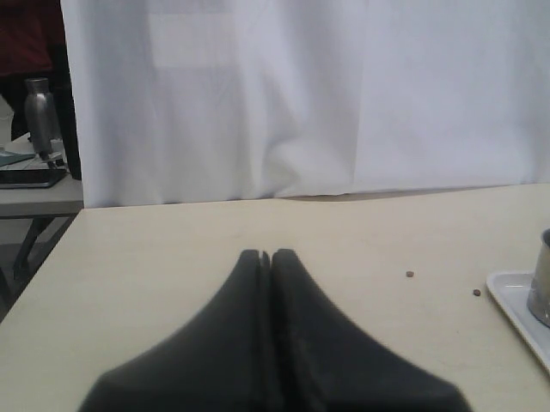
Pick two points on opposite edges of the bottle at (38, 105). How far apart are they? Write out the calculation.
Actual span: about 17.1 cm
Edge pixels: (33, 79), (49, 153)
Span in pixels = sqrt((49 - 33)^2 + (153 - 79)^2) = 76 px
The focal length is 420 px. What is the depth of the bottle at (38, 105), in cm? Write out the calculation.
Depth = focal length * actual span / span in pixels = 420 * 17.1 / 76 = 94.5 cm
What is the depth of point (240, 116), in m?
0.632
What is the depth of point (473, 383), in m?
0.352
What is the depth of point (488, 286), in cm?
45.7
